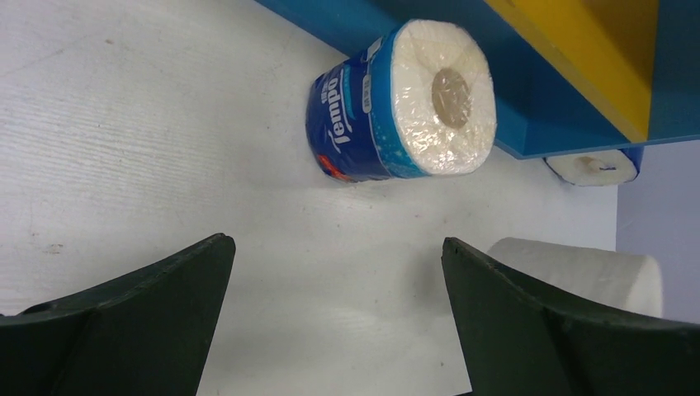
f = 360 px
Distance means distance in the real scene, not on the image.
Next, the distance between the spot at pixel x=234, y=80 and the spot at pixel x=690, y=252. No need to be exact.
about 31 inches
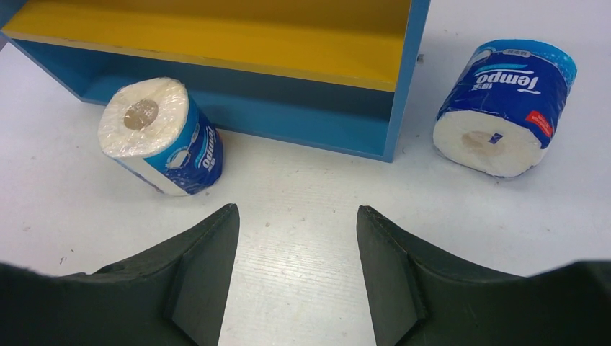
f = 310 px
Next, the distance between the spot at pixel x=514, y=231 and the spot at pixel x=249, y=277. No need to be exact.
about 12 inches
